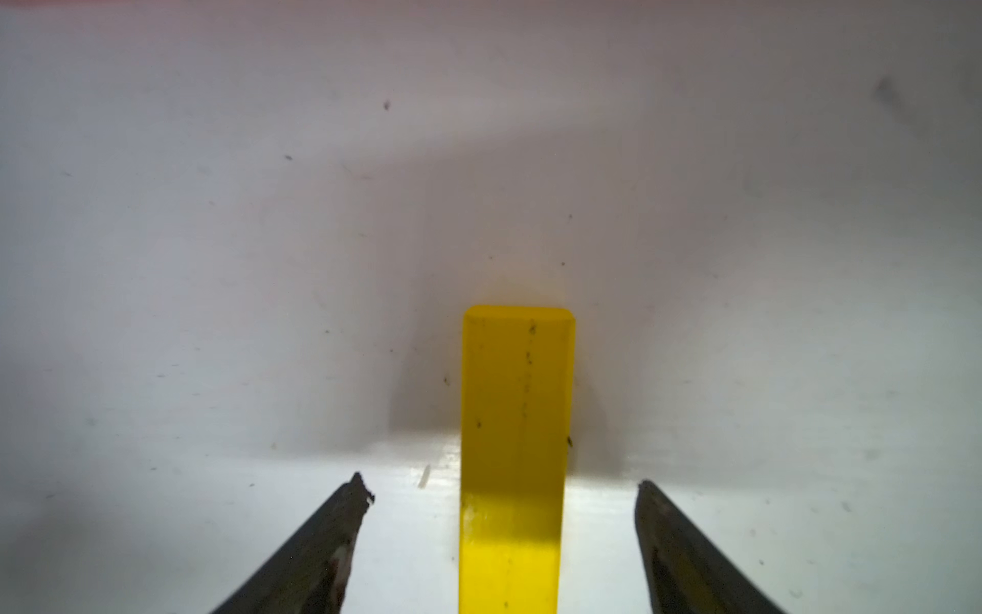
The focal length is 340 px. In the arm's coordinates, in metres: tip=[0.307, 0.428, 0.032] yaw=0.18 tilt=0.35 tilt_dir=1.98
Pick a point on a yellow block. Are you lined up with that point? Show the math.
Yellow block: pixel (516, 340)
Spot straight below the gripper: (492, 498)
Gap right in the image ≈ 0.006 m
Gap up in the image ≈ 0.043 m
Image right, in the arm's axes = (cos(yaw), sin(yaw)) = (cos(0.18), sin(0.18)) = (0.984, 0.179)
Image up, in the arm's axes = (-sin(yaw), cos(yaw)) = (-0.179, 0.984)
Move = gap right · image right + gap up · image up = 0.006 · (0.984, 0.179) + 0.043 · (-0.179, 0.984) = (-0.002, 0.043) m
Target = tip + move = (0.307, 0.428) + (-0.002, 0.043) = (0.305, 0.471) m
Distance to move = √((-0.002)² + 0.043²) = 0.043 m
Lined up (within 0.02 m)? 0.043 ≥ 0.02, so no
